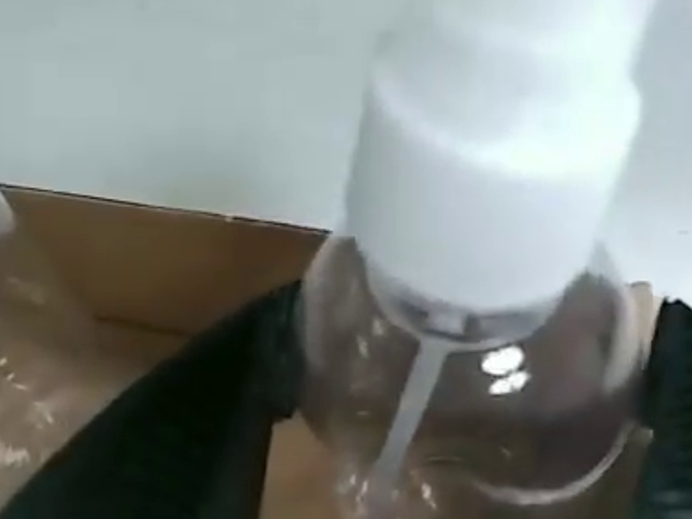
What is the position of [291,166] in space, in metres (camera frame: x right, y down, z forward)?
(-0.015, -0.025, 0.228)

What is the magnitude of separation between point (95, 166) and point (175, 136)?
0.076 ft

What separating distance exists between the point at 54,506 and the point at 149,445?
1.4 centimetres

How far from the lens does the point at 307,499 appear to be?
0.187 metres

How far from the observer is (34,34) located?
0.263m

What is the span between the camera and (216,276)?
186mm

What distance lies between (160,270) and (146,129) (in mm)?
67

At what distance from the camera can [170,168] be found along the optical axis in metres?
0.231

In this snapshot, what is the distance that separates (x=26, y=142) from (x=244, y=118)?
6.2 cm

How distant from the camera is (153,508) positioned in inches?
3.52

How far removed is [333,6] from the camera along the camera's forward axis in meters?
0.263

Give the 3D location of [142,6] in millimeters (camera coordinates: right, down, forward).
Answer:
(-65, -81, 267)

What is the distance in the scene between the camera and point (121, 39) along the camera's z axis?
0.853 ft

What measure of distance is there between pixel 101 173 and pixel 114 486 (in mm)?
154

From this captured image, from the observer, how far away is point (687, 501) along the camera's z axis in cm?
8.5

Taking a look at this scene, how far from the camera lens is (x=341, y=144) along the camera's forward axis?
23.2 centimetres

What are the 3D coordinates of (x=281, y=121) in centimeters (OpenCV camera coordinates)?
(-1.8, -3.9, 23.7)

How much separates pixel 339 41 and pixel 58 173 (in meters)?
0.091
